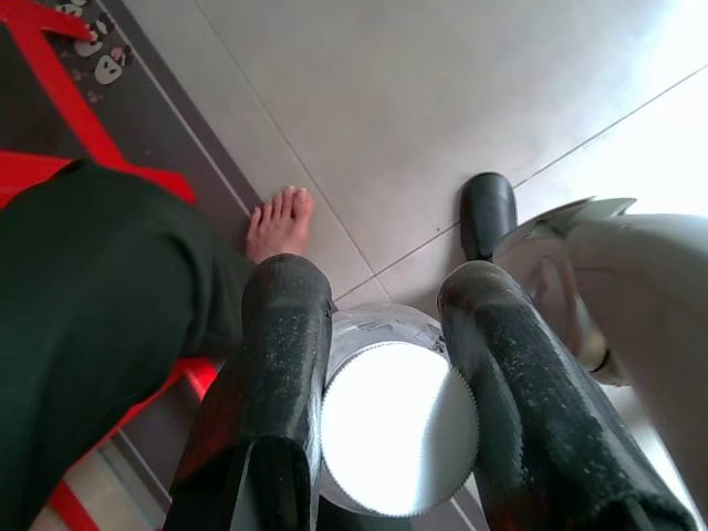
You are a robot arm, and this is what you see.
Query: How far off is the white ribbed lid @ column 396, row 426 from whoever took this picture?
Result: 72 mm
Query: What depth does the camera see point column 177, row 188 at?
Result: 643 mm
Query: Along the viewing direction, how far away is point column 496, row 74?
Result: 594 mm
